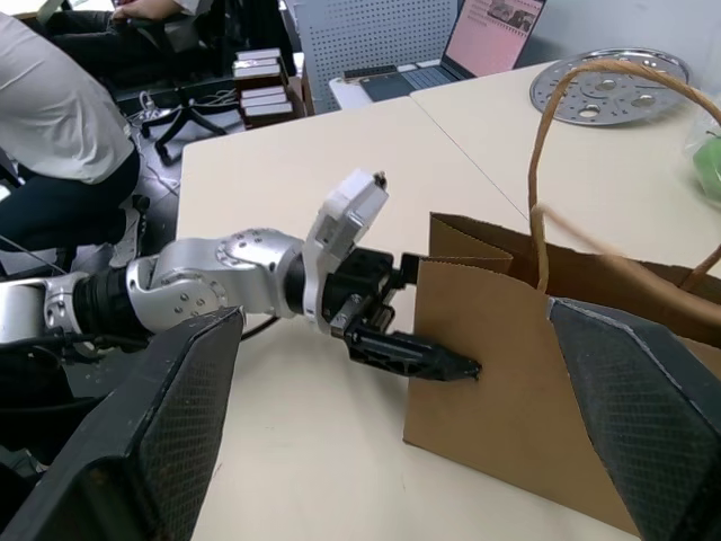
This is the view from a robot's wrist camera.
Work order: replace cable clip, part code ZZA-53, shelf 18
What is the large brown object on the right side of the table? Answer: It is a brown paper bag with handles.
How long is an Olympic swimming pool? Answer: 50 metres
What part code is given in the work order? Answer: The part code is ZZA-53.
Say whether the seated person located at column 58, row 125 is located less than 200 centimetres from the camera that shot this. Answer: Yep
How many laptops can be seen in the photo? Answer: There is one laptop in view.
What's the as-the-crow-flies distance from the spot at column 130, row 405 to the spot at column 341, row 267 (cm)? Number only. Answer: 23.2
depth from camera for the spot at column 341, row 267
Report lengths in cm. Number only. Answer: 29.3
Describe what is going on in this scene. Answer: A silver and black robot arm reaches in from the left, with its black gripper at the side of something brown standing on a pale table. Other items sit toward the far side of the table, including a round metal plate with holes. People are partly visible in the background on the left, near an office chair and a stack of boxes.
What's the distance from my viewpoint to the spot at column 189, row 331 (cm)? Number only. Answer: 7.9
